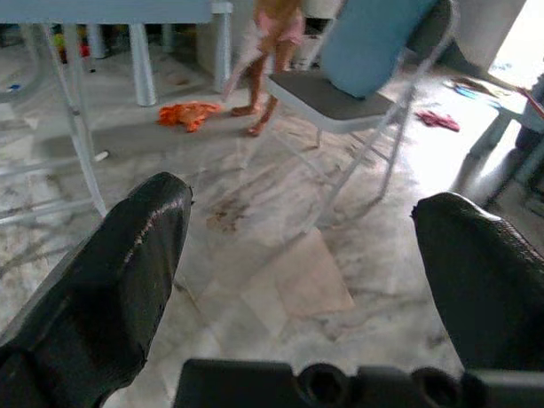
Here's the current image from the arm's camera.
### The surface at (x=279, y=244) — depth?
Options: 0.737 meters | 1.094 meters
1.094 meters

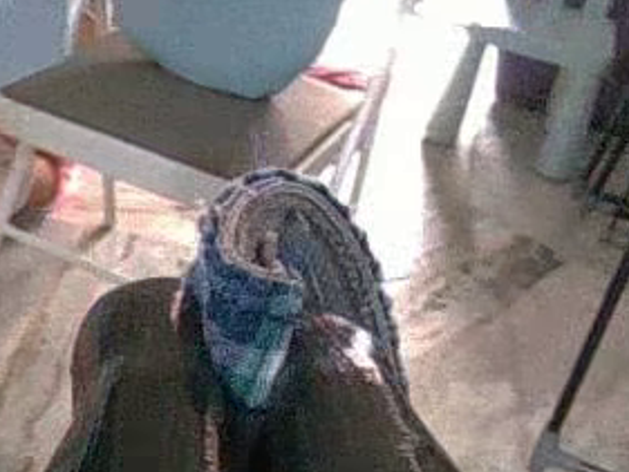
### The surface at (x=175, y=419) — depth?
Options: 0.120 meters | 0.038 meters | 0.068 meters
0.068 meters

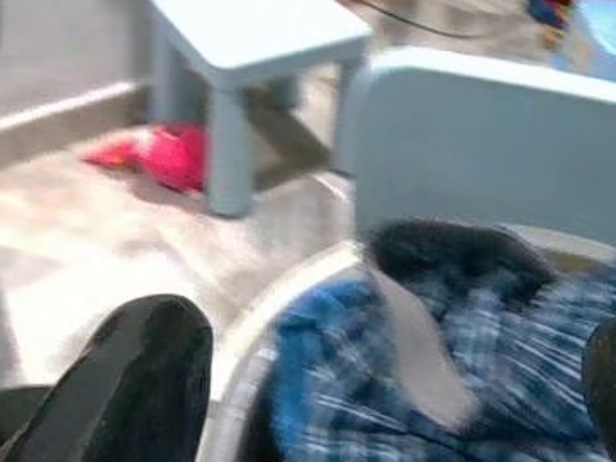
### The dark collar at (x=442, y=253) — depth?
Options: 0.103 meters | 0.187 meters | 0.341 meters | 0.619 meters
0.341 meters

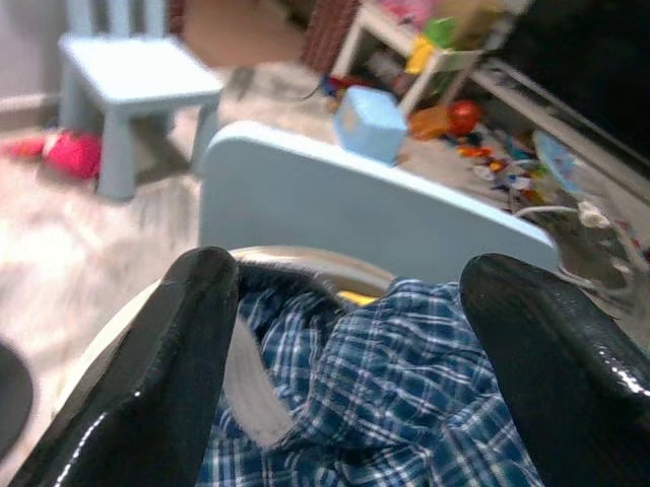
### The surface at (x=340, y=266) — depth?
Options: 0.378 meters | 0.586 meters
0.378 meters

